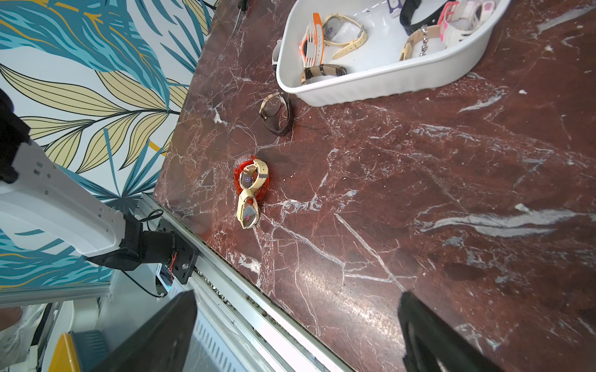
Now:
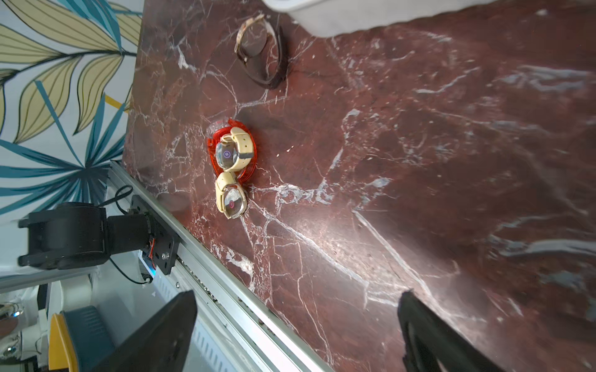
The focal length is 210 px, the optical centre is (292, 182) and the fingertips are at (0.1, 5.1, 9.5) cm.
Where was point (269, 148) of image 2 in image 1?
[278, 175]
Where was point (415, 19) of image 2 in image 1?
[367, 98]
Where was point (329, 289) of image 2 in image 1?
[318, 273]
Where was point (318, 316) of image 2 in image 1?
[310, 296]
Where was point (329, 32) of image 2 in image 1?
[319, 104]
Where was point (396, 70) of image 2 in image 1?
[358, 125]
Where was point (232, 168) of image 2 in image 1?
[252, 186]
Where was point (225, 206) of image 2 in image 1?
[243, 218]
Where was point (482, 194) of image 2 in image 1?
[408, 195]
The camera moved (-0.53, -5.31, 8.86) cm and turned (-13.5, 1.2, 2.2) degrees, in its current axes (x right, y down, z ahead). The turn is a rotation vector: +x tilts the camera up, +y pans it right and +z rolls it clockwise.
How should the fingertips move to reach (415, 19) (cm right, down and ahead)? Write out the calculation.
Same point in image 1: (367, 98)
Lens distortion: small
With the camera's turn undone = (367, 98) rotated by (13.5, -1.2, -2.2) degrees = (367, 31)
Shift in x = 367 - 415 = -48 px
Pixels from centre = 367 - 292 = 75 px
Depth = (focal length * move right - pixels from centre * move ahead) / shift = (210 * (-0.53) - 75 * 8.86) / (-48) = (-111.3 - 664.5) / (-48) = -775.8 / (-48) = 16.2 cm
Right of the camera ≈ 9.6 cm
Down from the camera ≈ -11.9 cm
Offset = (right, down, depth) - fingertips = (9.6, -11.9, 16.2) - (0.1, 5.1, 9.5) = (9.5, -17.0, 6.7) cm
Between the fingers? no
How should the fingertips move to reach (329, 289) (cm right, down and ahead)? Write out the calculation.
Same point in image 1: (318, 273)
Lens distortion: small
With the camera's turn undone = (318, 273) rotated by (13.5, -1.2, -2.2) degrees = (314, 218)
Shift in y = 218 - 289 = -71 px
Pixels from centre = 218 - 182 = 36 px
Depth = (focal length * move down - pixels from centre * move ahead) / shift = (210 * (-5.31) - 36 * 8.86) / (-71) = (-1115.1 - 318.96) / (-71) = -1434.06 / (-71) = 20.2 cm
Right of the camera ≈ 3.6 cm
Down from the camera ≈ 9.7 cm
Offset = (right, down, depth) - fingertips = (3.6, 9.7, 20.2) - (0.1, 5.1, 9.5) = (3.5, 4.6, 10.7) cm
Between the fingers? no
